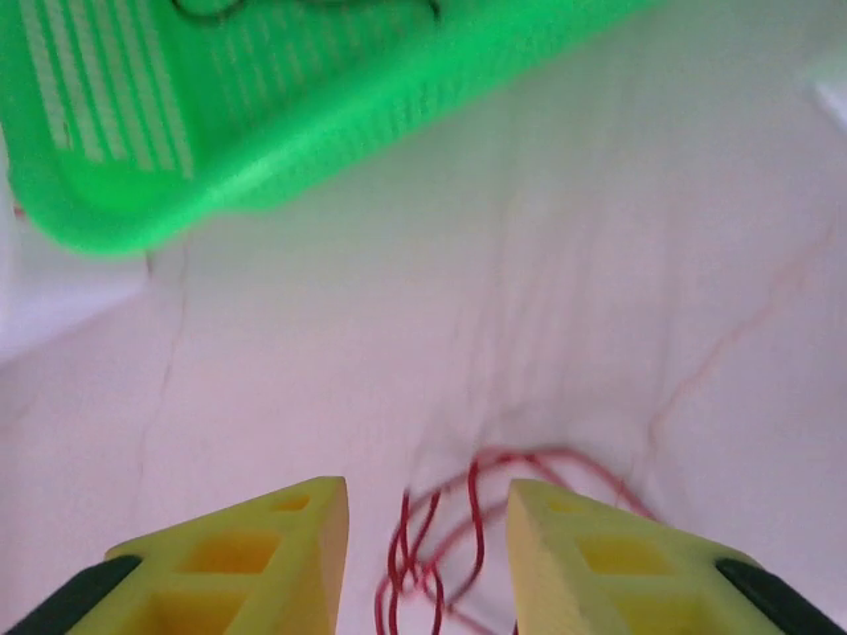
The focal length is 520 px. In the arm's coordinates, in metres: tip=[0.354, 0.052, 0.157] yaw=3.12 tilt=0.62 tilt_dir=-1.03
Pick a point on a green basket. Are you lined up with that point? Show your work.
Green basket: pixel (148, 119)
Spot straight below the gripper: (543, 409)
Gap right in the picture: about -0.200 m
Gap up in the picture: about 0.148 m
Picture right, in the arm's axes = (cos(yaw), sin(yaw)) = (cos(3.12), sin(3.12)) = (-1.000, 0.022)
Picture up, in the arm's axes = (-sin(yaw), cos(yaw)) = (-0.022, -1.000)
Move = gap right * picture right + gap up * picture up = -0.200 * (-1.000, 0.022) + 0.148 * (-0.022, -1.000) = (0.197, -0.152) m
Goal = tip + move = (0.354, 0.052) + (0.197, -0.152) = (0.551, -0.100) m
Length of the move = sqrt(0.197^2 + (-0.152)^2) = 0.249 m
Lined up (within 0.02 m)? 0.249 >= 0.02, so no
